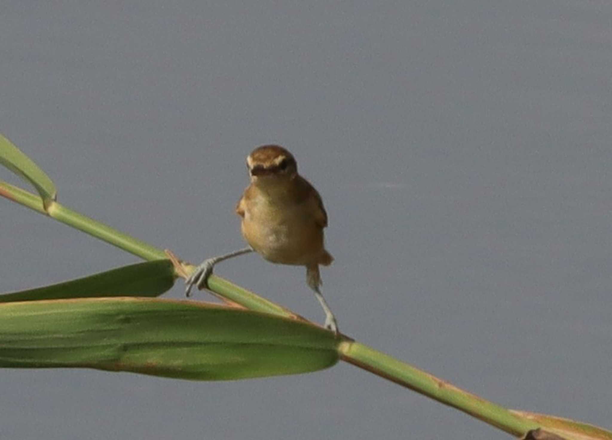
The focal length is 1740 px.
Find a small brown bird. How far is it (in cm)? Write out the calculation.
Pixel: (279, 222)
Edges: (266, 145), (328, 328)
Apparent span = √((328 - 266)² + (328 - 145)²) = 193 px
True span ≈ 7.2 cm
Depth = focal length × true span / apparent span = 1740 × 7.2 / 193 = 64.9 cm
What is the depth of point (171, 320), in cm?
48.1
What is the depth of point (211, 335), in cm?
48.7
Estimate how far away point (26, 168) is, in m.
0.55
